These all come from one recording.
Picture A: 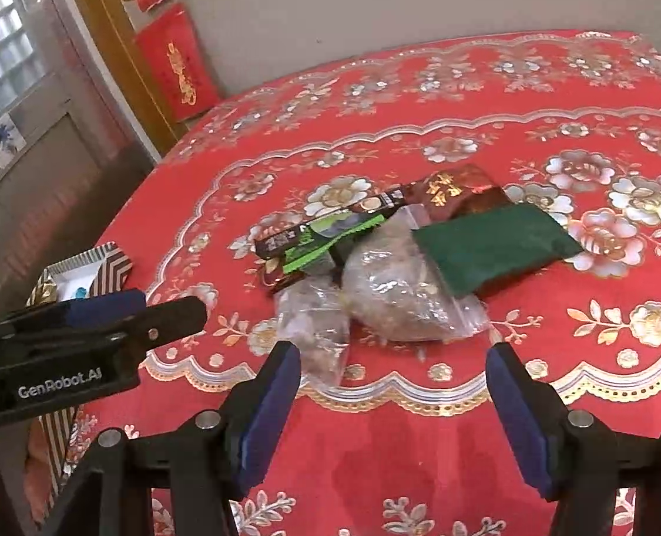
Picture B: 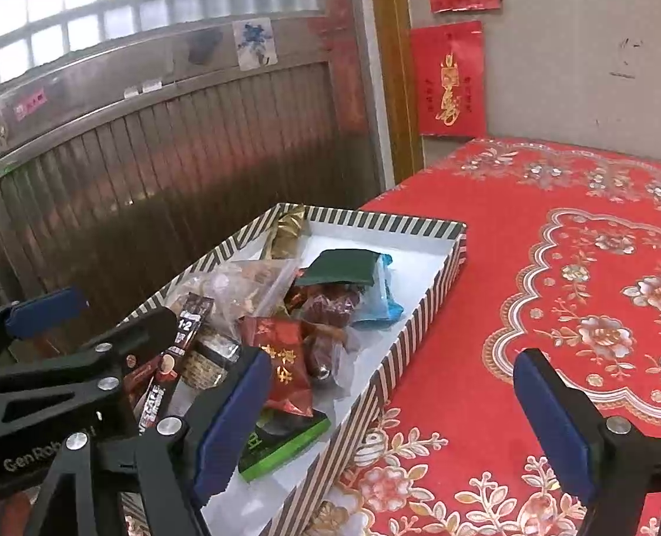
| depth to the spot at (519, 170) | 483 mm |
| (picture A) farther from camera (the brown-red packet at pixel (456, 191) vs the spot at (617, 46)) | the spot at (617, 46) |
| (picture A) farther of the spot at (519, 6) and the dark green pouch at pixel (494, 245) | the spot at (519, 6) |
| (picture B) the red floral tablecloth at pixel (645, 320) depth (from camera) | 200 mm |
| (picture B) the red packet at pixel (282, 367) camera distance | 187 mm |
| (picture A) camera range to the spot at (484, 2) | 432 mm |
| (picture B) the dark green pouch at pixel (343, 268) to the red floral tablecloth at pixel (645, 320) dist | 245 mm |
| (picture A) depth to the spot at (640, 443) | 54 mm |
